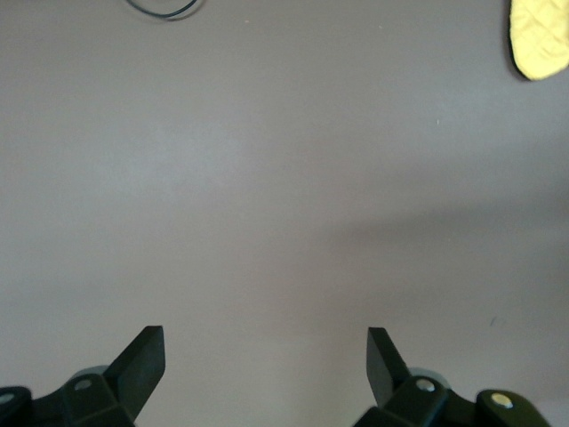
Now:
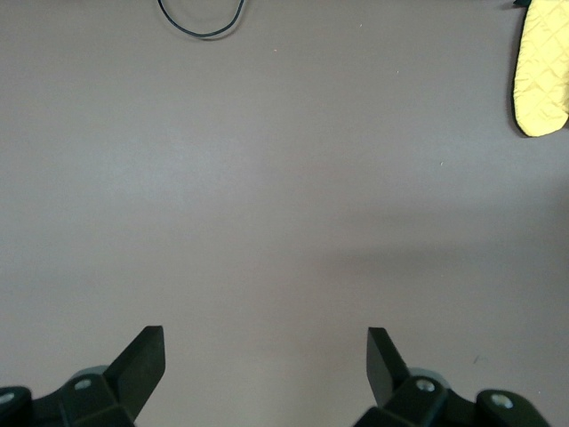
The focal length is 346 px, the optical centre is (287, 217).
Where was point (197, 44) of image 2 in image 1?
[164, 25]
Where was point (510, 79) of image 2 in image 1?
[506, 17]
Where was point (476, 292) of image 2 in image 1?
[486, 252]
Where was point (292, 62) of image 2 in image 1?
[266, 32]
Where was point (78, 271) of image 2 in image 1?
[79, 276]
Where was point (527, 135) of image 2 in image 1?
[529, 79]
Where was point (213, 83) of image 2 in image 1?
[186, 65]
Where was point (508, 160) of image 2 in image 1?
[509, 109]
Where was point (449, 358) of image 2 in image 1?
[464, 322]
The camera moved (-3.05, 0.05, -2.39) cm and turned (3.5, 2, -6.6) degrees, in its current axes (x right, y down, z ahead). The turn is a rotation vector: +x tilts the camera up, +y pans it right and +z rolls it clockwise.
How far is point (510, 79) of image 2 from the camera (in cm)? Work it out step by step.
Match in image 1: (506, 17)
Lens distortion: small
With the camera's turn undone = (506, 17) rotated by (-3.5, -2, 6.6) degrees = (502, 72)
Disparity in x = 502 - 510 = -8 px, too small to triangulate
Depth by eye: about 60.5 cm
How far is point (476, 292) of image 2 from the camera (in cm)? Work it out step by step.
Match in image 1: (486, 252)
Lens distortion: small
With the camera's turn undone = (486, 252) rotated by (-3.5, -2, 6.6) degrees = (466, 294)
Disparity in x = 466 - 476 = -10 px
Pixels from centre = 466 - 287 = 179 px
Depth = (focal length * move right - pixels from centre * move ahead) / disparity = (346 * (-3.05) - 179 * (-2.39)) / (-10) = (-1055.3 - (-427.81)) / (-10) = -627.49 / (-10) = 62.7 cm
